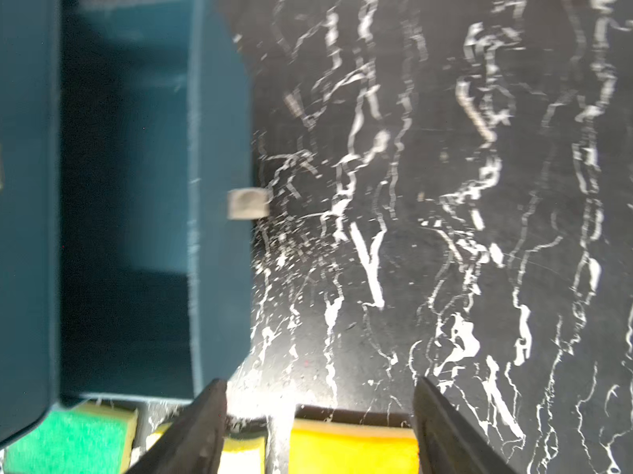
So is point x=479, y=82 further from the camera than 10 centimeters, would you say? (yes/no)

Yes.

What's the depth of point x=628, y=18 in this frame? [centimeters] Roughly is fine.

It's 25 centimeters away.

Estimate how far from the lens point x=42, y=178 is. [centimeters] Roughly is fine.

Somewhere near 13 centimeters.

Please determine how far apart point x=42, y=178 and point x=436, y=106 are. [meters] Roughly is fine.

Around 0.29 meters.

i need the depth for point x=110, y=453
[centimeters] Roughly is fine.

Maybe 25 centimeters.

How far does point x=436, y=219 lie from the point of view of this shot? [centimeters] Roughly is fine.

That's 25 centimeters.

